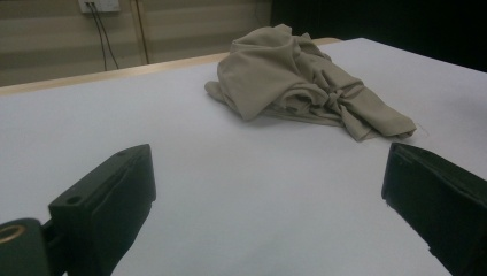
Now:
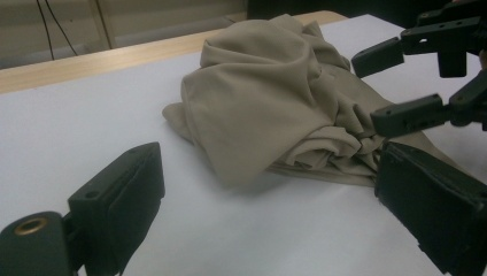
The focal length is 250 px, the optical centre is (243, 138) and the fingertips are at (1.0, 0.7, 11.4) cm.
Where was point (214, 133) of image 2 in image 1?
[237, 88]
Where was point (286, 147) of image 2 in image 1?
[278, 92]
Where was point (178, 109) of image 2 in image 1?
[215, 84]
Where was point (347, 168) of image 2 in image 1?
[321, 113]
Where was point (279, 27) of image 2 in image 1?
[277, 29]
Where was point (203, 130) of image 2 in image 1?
[231, 86]
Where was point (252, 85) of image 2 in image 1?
[259, 60]
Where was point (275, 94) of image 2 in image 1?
[273, 65]
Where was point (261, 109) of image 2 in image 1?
[264, 73]
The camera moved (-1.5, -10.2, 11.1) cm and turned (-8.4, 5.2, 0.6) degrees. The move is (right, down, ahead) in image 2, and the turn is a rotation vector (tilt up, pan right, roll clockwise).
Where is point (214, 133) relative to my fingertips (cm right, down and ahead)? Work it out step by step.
Match in image 1: (237, 88)
Lens distortion: small
Corrected for the turn = (237, 88) rotated by (8.4, -5.2, -0.6) degrees = (213, 48)
Disparity in y = 48 - 133 = -85 px
Pixels from centre = 48 - 138 = -90 px
Depth = (focal length * move down - pixels from centre * move ahead) / disparity = (250 * (-10.2) - (-90) * 11.1) / (-85) = (-2550 - (-999)) / (-85) = -1551 / (-85) = 18.2 cm
Right of the camera = (x - centre x) * depth / focal length = (214 - 243) * 18.2 / 250 = -2.1 cm
Down from the camera = (y - centre y) * depth / focal length = (133 - 138) * 18.2 / 250 = -0.4 cm
From the fingertips = (right, down, depth) - fingertips = (-2.1, -0.4, 18.2) - (1.0, 0.7, 11.4) = (-3.1, -1.1, 6.8) cm
Would the fingertips close on that exact spot? no
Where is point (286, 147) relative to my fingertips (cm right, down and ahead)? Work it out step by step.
Match in image 1: (278, 92)
Lens distortion: small
Corrected for the turn = (278, 92) rotated by (8.4, -5.2, -0.6) degrees = (255, 53)
Disparity in y = 53 - 147 = -94 px
Pixels from centre = 53 - 138 = -85 px
Depth = (focal length * move down - pixels from centre * move ahead) / disparity = (250 * (-10.2) - (-85) * 11.1) / (-94) = (-2550 - (-943.5)) / (-94) = -1606.5 / (-94) = 17.1 cm
Right of the camera = (x - centre x) * depth / focal length = (286 - 243) * 17.1 / 250 = 2.9 cm
Down from the camera = (y - centre y) * depth / focal length = (147 - 138) * 17.1 / 250 = 0.6 cm
From the fingertips = (right, down, depth) - fingertips = (2.9, 0.6, 17.1) - (1.0, 0.7, 11.4) = (1.9, -0.1, 5.7) cm
Would the fingertips close on that exact spot? no
